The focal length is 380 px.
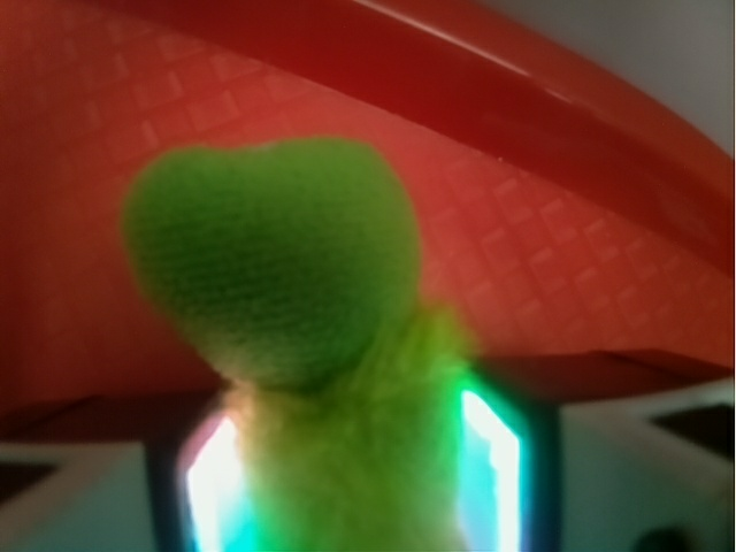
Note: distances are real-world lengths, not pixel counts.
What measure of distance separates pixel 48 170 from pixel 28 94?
16 millimetres

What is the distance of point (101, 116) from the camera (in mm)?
66

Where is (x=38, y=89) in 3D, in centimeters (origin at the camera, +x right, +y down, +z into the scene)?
(-5.8, -3.6, 6.4)

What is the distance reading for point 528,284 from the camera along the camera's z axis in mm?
77

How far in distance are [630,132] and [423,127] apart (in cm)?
4.1

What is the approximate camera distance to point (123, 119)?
0.066m

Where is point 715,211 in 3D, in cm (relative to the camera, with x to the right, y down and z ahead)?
(8.3, -1.6, 7.7)

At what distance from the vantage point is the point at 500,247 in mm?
77

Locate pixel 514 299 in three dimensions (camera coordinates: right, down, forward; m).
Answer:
(0.033, 0.004, 0.076)

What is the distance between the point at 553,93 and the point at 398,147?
30 mm

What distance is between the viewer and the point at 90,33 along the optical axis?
0.218ft

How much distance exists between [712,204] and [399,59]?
7.6cm

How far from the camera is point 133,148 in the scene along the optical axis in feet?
0.217

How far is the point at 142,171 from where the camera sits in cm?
6.6

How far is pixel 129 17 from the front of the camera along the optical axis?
0.224 ft

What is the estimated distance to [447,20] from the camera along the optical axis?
65 mm

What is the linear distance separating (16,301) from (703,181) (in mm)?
137

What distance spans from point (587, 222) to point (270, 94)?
2.83 inches
